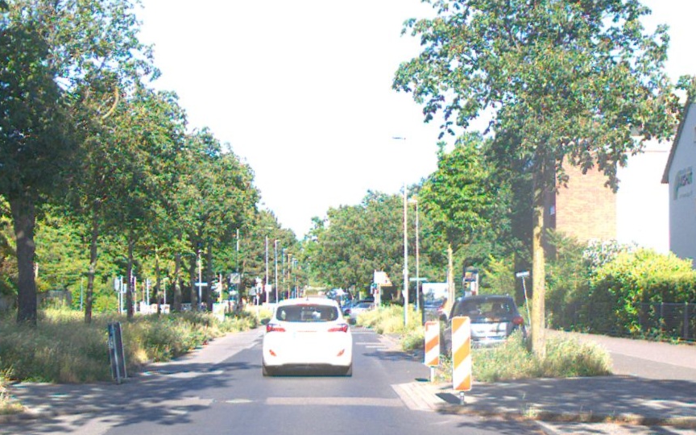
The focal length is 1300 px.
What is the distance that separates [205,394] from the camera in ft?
67.5

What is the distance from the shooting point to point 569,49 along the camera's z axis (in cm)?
2478

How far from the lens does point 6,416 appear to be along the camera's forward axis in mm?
17317

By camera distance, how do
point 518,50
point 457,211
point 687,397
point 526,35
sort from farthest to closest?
point 457,211 > point 526,35 > point 518,50 > point 687,397

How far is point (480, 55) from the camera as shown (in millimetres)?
25047

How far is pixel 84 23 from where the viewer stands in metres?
30.8

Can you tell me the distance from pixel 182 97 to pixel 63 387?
808 inches

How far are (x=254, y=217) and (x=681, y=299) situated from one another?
44802 mm

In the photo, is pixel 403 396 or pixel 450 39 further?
pixel 450 39

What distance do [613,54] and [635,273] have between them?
1538 centimetres

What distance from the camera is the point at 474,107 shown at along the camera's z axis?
78.5 ft

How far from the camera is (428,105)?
26.4m

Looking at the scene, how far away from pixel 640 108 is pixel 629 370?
461cm

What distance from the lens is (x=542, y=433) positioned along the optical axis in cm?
1505

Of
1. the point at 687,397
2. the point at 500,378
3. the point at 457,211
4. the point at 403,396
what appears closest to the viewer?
the point at 687,397

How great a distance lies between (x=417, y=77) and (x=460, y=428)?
11079 mm

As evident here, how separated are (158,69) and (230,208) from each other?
3131 centimetres

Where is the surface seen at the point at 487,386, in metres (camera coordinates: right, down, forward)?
(2.29, 2.63, 21.22)

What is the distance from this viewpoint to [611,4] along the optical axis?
80.4 feet

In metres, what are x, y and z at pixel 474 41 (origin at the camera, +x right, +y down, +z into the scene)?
(2.31, -3.06, 23.94)

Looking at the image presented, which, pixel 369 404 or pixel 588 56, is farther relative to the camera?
pixel 588 56

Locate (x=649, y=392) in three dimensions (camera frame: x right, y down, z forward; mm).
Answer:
(4408, 2437, 18891)

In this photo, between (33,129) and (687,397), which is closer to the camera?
(687,397)
